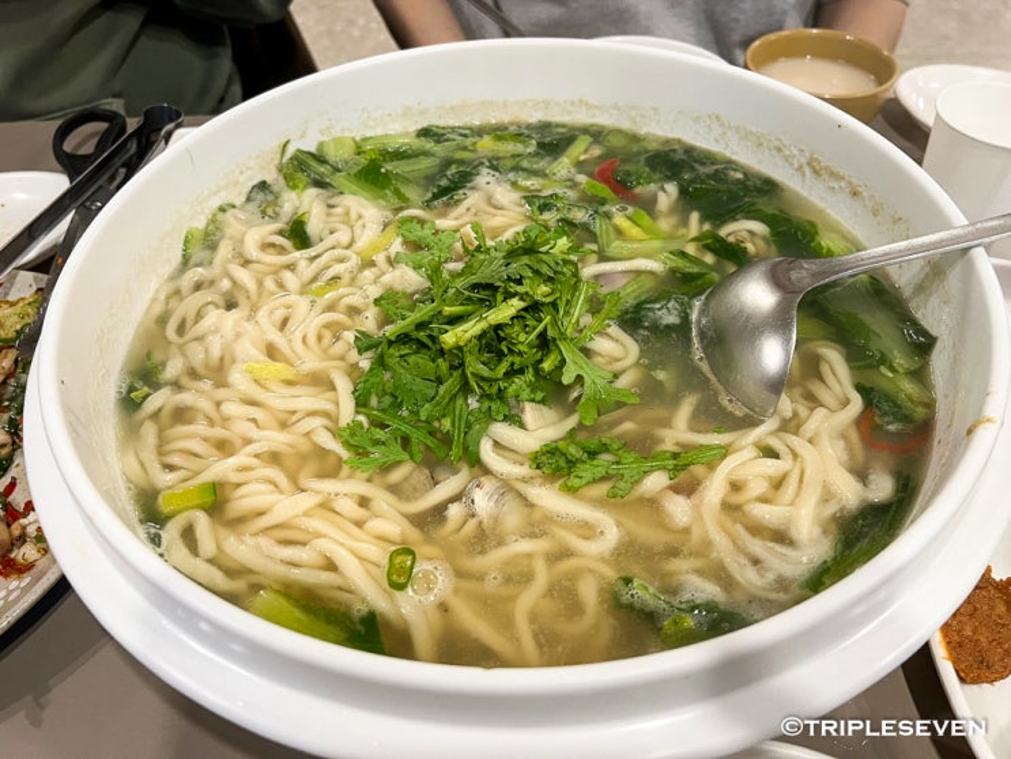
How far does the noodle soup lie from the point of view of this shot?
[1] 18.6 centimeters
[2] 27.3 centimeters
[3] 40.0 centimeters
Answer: [3] 40.0 centimeters
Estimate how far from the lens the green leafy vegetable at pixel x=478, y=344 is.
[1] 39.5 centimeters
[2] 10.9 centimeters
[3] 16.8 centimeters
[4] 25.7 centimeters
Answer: [1] 39.5 centimeters
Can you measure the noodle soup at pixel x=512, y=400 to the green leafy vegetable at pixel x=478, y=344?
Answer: 2.6 centimeters
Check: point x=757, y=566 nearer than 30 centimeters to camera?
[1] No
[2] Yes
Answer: [1] No
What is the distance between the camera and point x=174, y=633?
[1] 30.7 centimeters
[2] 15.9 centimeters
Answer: [1] 30.7 centimeters
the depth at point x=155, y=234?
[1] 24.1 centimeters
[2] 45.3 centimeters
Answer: [2] 45.3 centimeters
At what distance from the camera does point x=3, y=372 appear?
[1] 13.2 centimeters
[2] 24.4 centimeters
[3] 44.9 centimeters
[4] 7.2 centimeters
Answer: [3] 44.9 centimeters
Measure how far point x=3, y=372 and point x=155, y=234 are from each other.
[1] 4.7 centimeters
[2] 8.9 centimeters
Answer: [2] 8.9 centimeters
